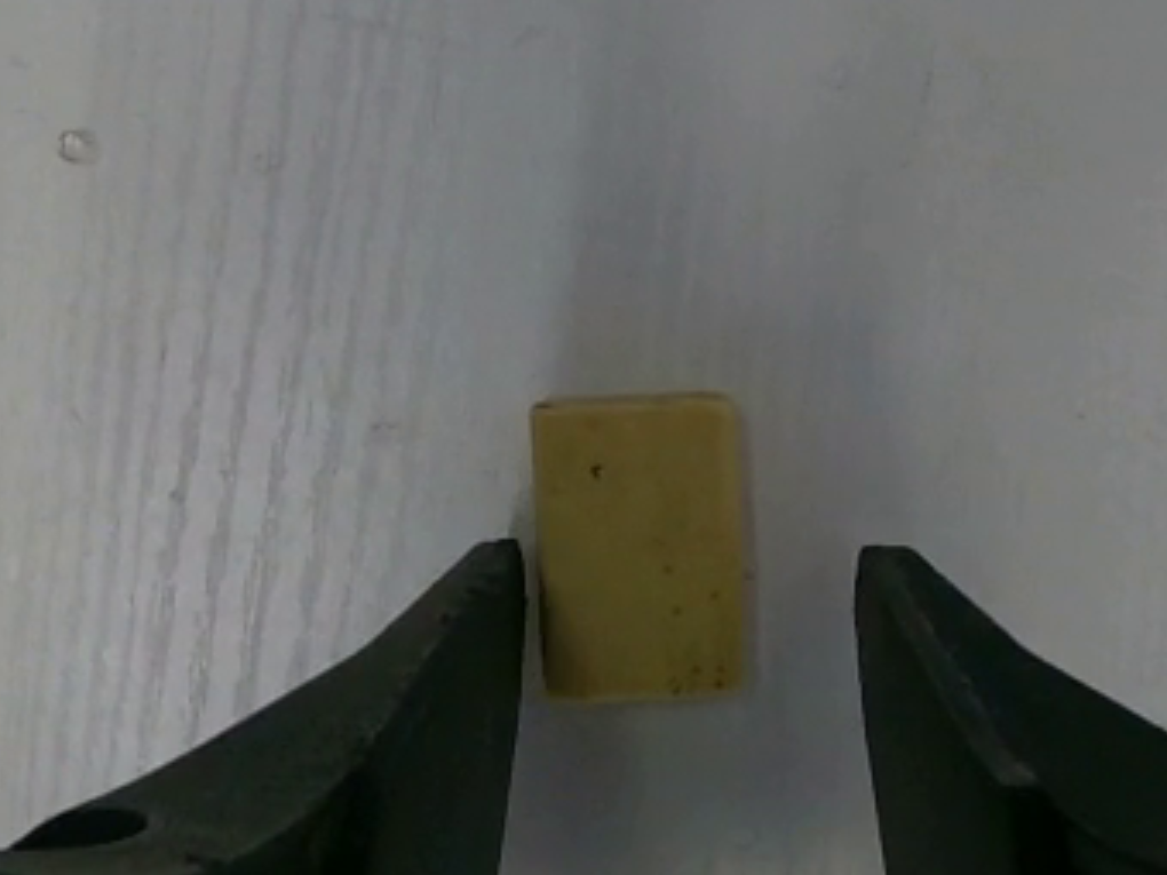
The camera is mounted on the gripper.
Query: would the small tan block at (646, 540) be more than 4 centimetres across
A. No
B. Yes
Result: A
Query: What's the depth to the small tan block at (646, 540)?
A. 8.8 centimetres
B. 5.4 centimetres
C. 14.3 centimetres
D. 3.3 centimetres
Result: C
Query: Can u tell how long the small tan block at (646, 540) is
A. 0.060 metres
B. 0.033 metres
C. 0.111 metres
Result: B
